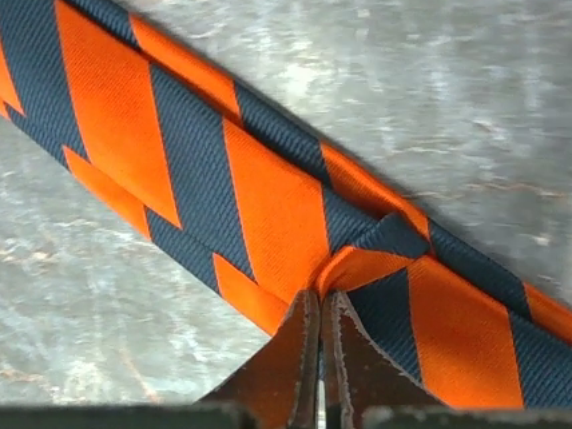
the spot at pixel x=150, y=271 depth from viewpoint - 17.9 centimeters
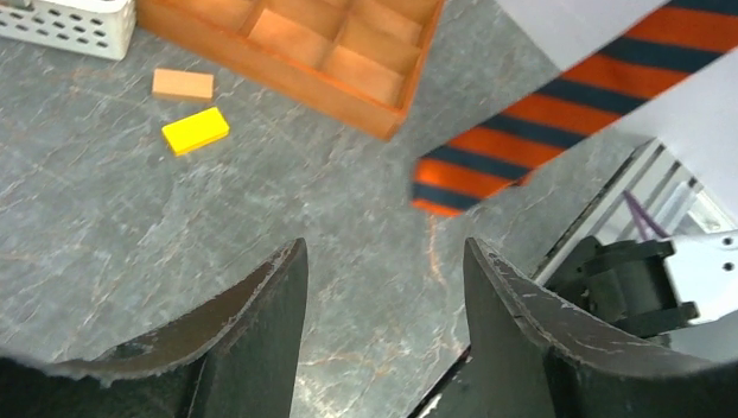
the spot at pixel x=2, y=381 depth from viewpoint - 3.8 centimeters
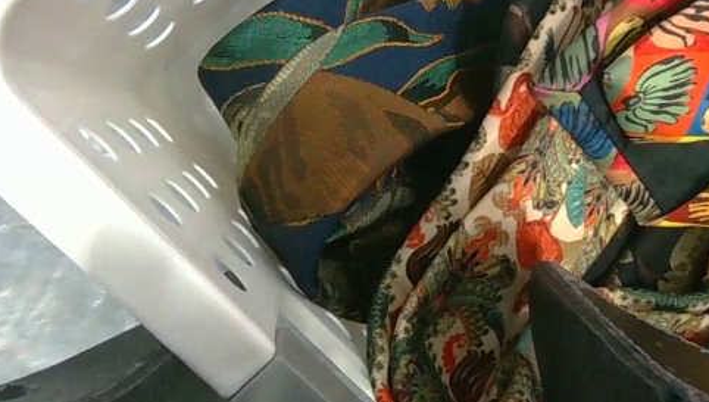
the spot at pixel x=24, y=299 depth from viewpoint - 17.3 centimeters
